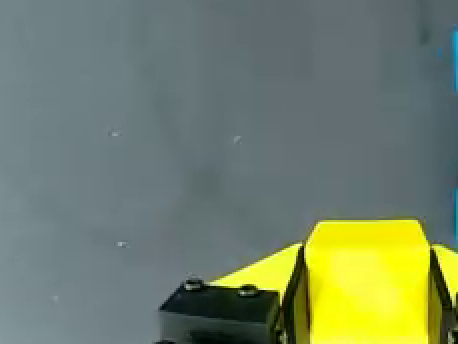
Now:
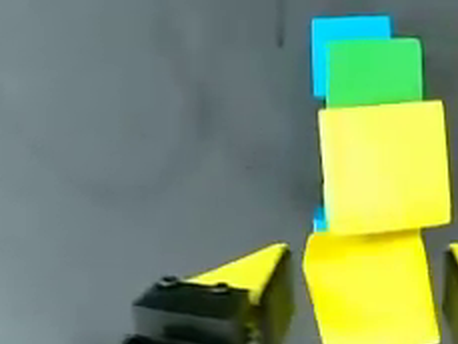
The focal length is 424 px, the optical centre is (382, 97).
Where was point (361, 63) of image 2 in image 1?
out of view
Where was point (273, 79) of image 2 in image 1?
[413, 69]
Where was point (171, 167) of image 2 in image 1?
[310, 151]
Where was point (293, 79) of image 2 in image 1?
[430, 69]
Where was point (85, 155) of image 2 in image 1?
[207, 141]
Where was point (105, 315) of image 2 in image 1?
hidden
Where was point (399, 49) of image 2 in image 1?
out of view
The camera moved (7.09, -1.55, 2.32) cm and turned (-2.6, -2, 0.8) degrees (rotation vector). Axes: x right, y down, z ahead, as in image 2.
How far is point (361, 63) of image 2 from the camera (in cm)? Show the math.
Match in image 1: out of view, so can't triangulate
Depth ≈ 13.0 cm
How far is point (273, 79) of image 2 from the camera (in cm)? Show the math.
Match in image 1: (413, 69)
Lens distortion: small
Without the rotation = (413, 69) rotated by (2.6, 2, -0.8) degrees = (428, 49)
Shift in x = 428 − 273 = 155 px
Pixels from centre = 428 − 382 = 46 px
Depth = (focal length × move right − pixels from centre × move ahead) ÷ shift = (424 × 7.09 − 46 × 2.32) ÷ 155 = (3006.16 − 106.72) ÷ 155 = 2899.44 ÷ 155 = 18.7 cm
